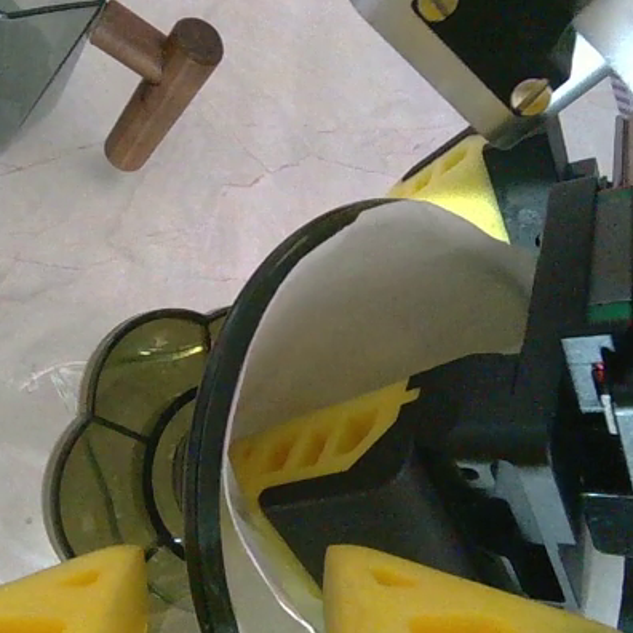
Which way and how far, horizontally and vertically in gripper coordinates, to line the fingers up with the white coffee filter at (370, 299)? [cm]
2.8 cm right, 2.4 cm up
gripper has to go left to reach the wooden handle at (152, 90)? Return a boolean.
true
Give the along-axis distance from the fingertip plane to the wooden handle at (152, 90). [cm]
17.9 cm
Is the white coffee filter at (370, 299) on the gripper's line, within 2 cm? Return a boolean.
false
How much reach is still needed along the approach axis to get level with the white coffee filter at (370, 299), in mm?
50 mm
